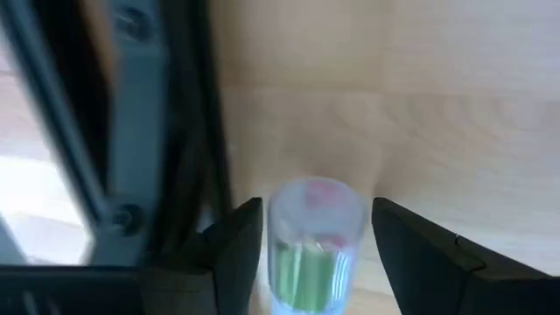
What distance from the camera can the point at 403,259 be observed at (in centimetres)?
7.9

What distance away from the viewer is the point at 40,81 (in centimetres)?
9.4

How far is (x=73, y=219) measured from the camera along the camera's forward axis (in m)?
0.173

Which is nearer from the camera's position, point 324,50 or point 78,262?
point 324,50

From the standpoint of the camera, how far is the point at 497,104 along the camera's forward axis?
3.27 inches

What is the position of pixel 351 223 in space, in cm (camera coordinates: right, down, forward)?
(2.4, 2.3, 10.1)

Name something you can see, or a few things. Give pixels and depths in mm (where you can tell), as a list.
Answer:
- black frame rail [189, 131]: 90 mm
- small clear vial [312, 249]

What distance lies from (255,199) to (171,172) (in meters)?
0.030

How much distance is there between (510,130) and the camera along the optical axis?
0.086 metres

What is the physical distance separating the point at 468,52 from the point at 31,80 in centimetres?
13.8

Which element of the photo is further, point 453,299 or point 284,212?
point 284,212

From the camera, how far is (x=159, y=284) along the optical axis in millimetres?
39

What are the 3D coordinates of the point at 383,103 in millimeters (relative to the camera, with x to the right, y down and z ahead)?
(33, -18, 91)

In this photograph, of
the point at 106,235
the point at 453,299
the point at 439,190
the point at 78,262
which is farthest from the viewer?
the point at 78,262

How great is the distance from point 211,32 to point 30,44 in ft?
0.184

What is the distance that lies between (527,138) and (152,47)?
0.113 meters

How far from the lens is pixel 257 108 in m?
0.103

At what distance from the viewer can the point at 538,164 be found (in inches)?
3.47
